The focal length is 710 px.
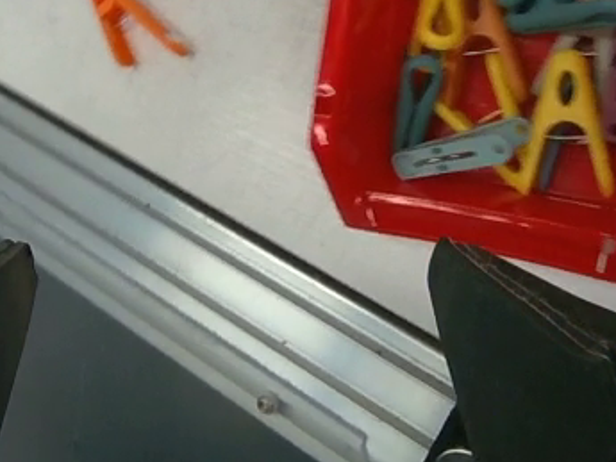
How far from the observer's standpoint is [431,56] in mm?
288

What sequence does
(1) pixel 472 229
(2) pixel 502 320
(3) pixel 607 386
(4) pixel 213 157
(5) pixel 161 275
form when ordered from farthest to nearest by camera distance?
(5) pixel 161 275, (4) pixel 213 157, (1) pixel 472 229, (2) pixel 502 320, (3) pixel 607 386

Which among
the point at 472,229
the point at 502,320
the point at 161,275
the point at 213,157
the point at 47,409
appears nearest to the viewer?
the point at 502,320

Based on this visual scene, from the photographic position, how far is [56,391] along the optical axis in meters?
0.454

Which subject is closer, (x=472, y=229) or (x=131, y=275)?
(x=472, y=229)

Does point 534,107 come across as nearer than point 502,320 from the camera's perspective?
No

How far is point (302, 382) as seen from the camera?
0.380m

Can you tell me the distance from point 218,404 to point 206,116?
0.528 ft

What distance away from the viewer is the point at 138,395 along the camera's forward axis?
0.426 meters

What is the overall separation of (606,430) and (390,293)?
26.3 cm

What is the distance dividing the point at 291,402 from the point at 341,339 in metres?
0.047

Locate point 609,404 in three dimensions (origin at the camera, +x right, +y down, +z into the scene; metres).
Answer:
(0.034, 0.019, 0.085)

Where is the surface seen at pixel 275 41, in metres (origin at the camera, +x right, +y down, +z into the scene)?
(-0.016, -0.096, 0.349)

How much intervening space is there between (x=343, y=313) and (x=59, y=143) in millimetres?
202

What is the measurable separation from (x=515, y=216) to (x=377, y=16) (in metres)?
0.094

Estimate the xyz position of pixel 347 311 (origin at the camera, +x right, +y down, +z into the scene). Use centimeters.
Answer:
(1.9, 3.9, 36.2)

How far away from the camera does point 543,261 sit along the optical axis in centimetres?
28.1

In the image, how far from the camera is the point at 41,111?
42.1cm

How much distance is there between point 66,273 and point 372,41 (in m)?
0.257

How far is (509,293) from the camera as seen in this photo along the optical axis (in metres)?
0.115

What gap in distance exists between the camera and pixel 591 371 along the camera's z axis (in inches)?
3.49

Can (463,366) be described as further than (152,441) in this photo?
No

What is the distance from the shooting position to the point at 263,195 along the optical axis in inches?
14.47
